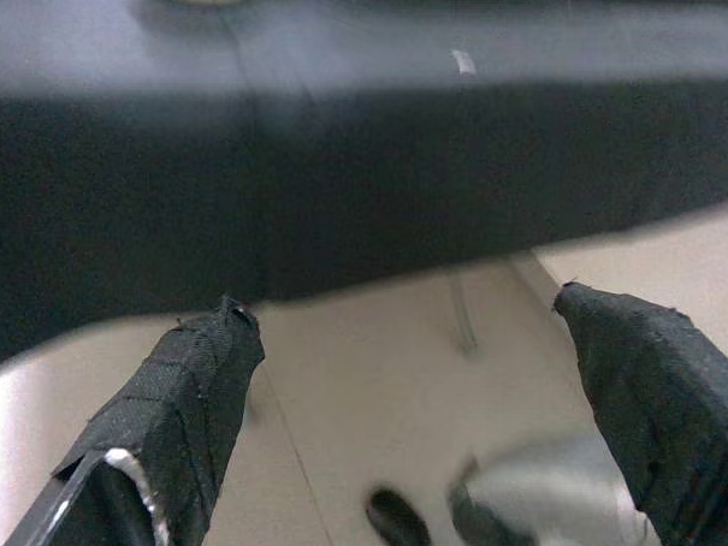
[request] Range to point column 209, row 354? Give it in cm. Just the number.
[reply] 8.2
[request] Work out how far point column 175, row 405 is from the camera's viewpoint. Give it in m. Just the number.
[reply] 0.069
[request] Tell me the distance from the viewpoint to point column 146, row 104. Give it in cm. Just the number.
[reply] 17.4
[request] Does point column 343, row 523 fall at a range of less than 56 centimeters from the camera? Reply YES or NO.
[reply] NO
